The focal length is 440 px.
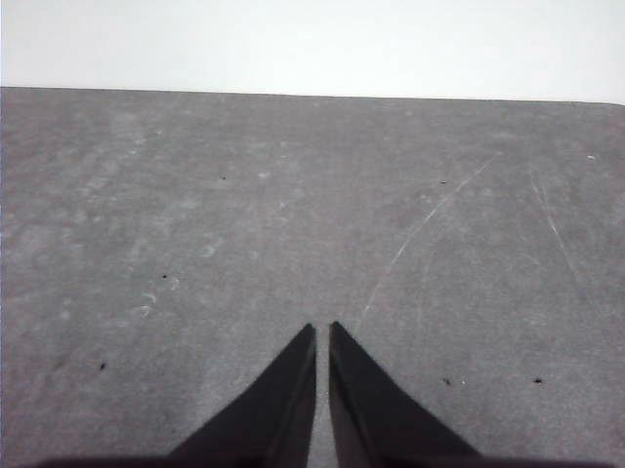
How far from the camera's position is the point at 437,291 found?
0.320m

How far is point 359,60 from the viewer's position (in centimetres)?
67.2

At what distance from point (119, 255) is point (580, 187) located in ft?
1.489

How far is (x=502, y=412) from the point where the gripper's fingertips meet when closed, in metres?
0.165

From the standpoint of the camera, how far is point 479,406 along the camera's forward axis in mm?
241

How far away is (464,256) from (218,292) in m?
0.195

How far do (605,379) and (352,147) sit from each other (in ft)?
1.177

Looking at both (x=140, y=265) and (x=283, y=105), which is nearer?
(x=140, y=265)

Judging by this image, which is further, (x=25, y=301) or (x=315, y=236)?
(x=315, y=236)

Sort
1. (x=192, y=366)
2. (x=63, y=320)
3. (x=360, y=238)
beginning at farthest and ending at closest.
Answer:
(x=360, y=238), (x=63, y=320), (x=192, y=366)

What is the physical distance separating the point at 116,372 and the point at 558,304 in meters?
0.291

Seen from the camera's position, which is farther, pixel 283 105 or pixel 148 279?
pixel 283 105

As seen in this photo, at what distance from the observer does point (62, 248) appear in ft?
1.125

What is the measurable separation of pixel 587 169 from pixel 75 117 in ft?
2.090

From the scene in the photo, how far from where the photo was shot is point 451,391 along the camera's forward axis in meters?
0.248

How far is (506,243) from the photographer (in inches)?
14.77

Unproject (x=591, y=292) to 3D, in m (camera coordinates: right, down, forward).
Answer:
(0.200, 0.044, 0.326)

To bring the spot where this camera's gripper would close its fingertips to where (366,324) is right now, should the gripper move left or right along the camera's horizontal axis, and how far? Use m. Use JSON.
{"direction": "right", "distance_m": 0.030}

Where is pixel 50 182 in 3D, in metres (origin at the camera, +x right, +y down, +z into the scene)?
(-0.263, -0.048, 0.431)

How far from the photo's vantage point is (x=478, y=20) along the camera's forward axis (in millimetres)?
640

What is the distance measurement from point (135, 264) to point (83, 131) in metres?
0.301

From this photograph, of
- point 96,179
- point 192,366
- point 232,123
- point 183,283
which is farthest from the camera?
point 232,123

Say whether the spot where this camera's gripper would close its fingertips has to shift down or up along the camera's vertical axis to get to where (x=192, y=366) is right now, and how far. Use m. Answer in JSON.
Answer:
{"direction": "down", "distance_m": 0.048}

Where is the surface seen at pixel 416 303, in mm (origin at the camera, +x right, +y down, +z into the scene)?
(67, 50, 308)

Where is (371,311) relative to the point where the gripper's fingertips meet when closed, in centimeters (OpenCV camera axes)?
(3.4, 2.4, 17.6)

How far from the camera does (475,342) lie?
0.280 metres

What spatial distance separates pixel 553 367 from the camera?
26.6cm
